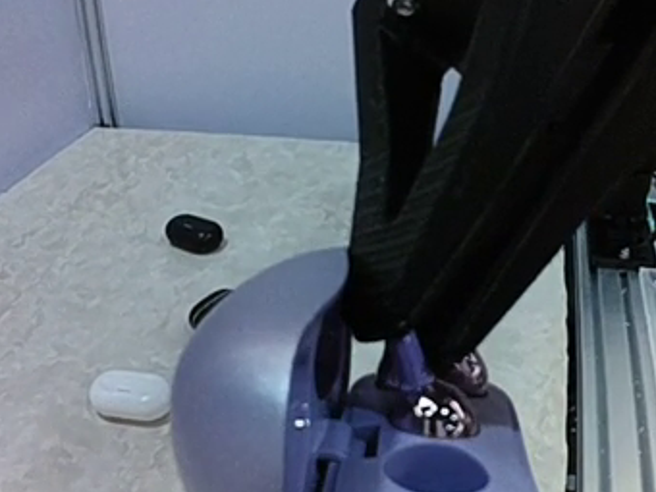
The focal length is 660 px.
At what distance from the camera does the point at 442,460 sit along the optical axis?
0.082 m

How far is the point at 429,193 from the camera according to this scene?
0.286 feet

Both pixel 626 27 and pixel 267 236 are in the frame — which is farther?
pixel 267 236

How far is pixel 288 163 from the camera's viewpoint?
828 millimetres

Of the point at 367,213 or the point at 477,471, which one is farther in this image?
the point at 367,213

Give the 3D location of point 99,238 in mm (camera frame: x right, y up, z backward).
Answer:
(-252, 7, -696)

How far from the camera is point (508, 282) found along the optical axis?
0.093 metres

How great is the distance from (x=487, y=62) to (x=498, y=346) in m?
0.456

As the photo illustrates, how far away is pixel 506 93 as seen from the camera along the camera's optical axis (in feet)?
0.273

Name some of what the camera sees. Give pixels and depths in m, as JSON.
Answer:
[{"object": "black case", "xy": [193, 232], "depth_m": 0.660}, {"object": "silvery earbud", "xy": [431, 417], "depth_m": 0.088}, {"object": "white case", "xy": [130, 394], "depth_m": 0.469}]

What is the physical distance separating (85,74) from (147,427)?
2.310ft

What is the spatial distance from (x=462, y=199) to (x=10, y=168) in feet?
2.944

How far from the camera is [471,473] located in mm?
79

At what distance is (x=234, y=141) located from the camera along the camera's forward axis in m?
0.896

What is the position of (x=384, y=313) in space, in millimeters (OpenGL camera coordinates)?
(8, -9, -89)

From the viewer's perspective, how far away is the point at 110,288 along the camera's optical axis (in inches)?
24.26

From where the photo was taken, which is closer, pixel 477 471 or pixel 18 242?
pixel 477 471
